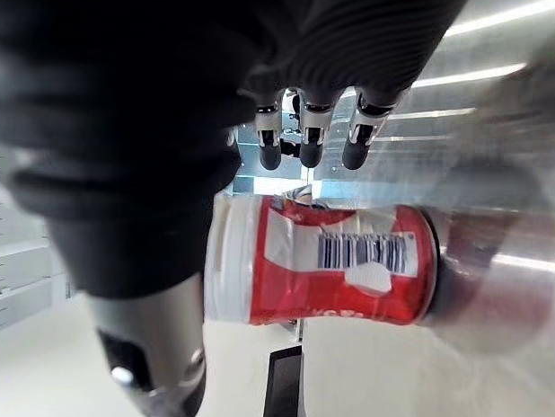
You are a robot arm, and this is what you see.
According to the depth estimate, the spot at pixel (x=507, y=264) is 109 millimetres from the camera.
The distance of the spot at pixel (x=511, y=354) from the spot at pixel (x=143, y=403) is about 130 millimetres.
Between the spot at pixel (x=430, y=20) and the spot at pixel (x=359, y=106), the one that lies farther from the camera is the spot at pixel (x=359, y=106).
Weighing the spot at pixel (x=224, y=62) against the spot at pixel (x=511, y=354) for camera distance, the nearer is the spot at pixel (x=224, y=62).
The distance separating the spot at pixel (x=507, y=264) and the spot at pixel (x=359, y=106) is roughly 89 millimetres.
